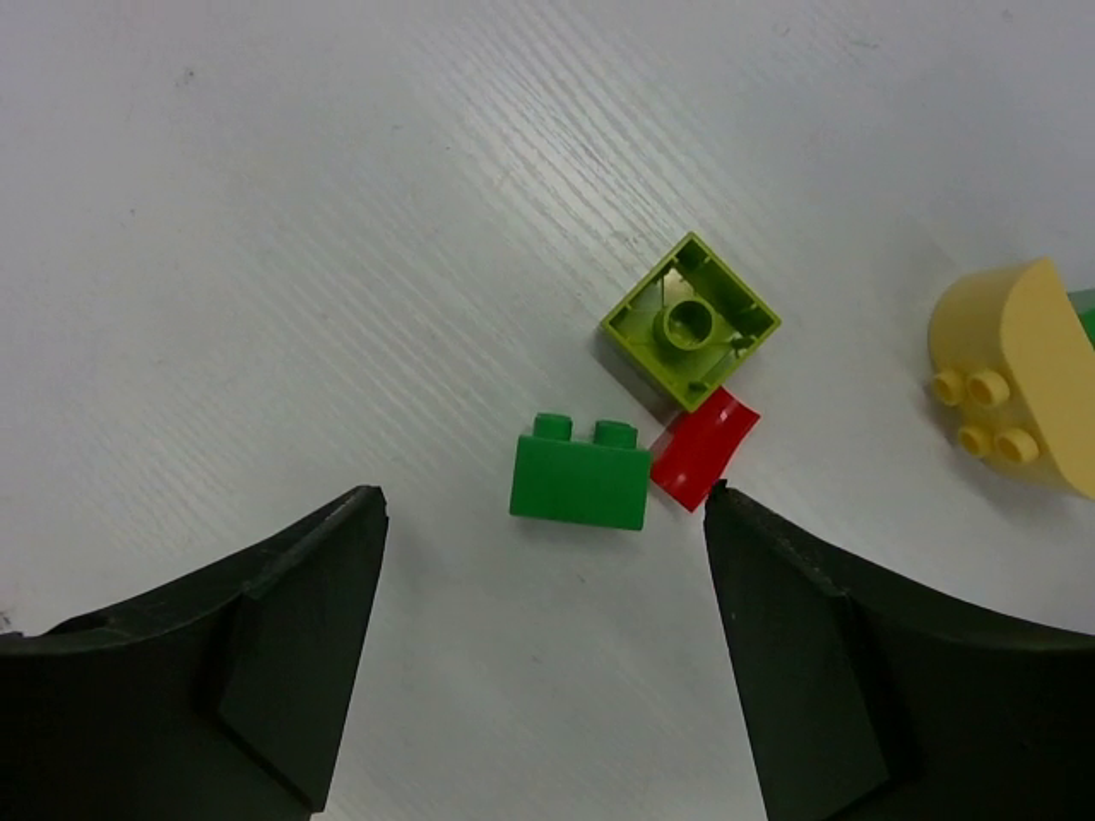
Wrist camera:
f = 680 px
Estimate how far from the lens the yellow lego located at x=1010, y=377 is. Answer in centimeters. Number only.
15.5
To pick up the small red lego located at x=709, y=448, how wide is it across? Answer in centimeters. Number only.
1.7
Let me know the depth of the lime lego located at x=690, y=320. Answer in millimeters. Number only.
168
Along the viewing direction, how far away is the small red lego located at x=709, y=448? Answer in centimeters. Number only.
17.4
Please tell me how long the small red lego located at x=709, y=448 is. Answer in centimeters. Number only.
3.0
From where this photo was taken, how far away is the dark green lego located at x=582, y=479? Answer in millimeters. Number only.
158
